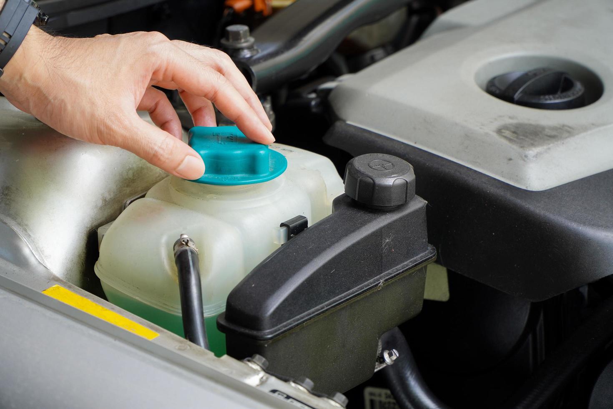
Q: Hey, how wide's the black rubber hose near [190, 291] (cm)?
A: 1.5cm.
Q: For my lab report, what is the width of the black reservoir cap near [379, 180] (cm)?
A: 5.0cm.
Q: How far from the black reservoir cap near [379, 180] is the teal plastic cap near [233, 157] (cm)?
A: 10.8cm.
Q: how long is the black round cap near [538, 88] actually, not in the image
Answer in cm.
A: 8.8cm.
